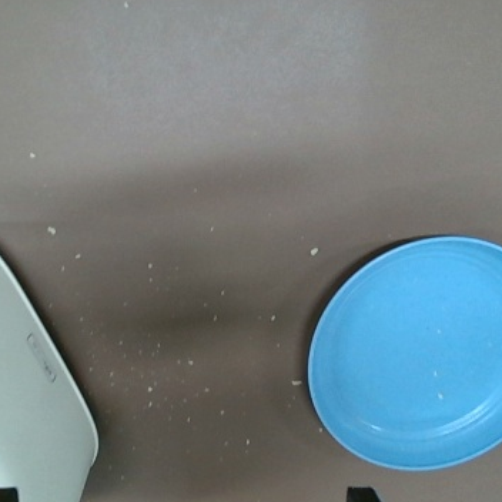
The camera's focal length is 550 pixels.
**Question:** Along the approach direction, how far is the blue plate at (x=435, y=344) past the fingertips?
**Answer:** Roughly 28.1 centimetres.

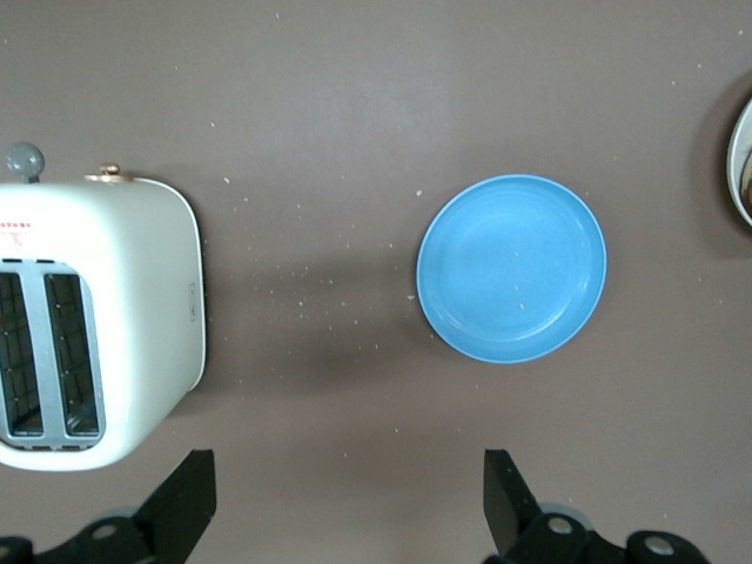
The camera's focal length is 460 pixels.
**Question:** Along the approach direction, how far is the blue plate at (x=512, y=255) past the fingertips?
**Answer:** Roughly 32.8 centimetres.

